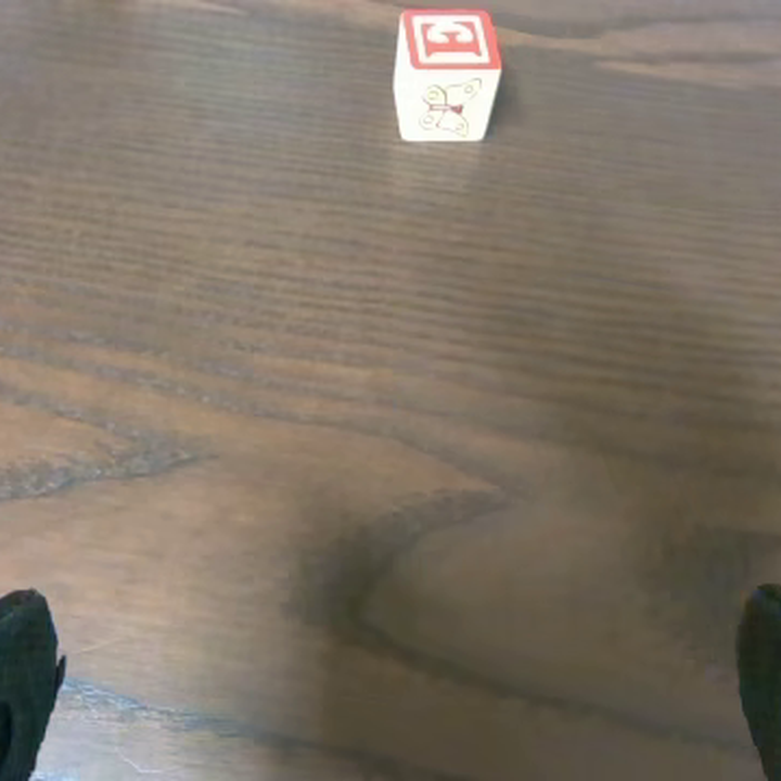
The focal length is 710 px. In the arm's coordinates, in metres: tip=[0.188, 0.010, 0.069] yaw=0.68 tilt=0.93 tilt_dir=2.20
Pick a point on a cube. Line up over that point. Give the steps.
Cube: pixel (447, 72)
Where the gripper would land: (363, 697)
Offset right in the image ~ 0.022 m
Offset up in the image ~ 0.179 m
Image right, in the arm's axes = (cos(yaw), sin(yaw)) = (cos(0.68), sin(0.68)) = (0.778, 0.629)
Image up, in the arm's axes = (-sin(yaw), cos(yaw)) = (-0.629, 0.778)
Move = offset right * image right + offset up * image up = 0.022 * (0.778, 0.629) + 0.179 * (-0.629, 0.778) = (-0.095, 0.153) m
Goal = tip + move = (0.188, 0.010) + (-0.095, 0.153) = (0.093, 0.163) m
Distance to move = sqrt((-0.095)**2 + 0.153**2) = 0.180 m
Already lined up (within 0.02 m)? 0.180 >= 0.02, so no
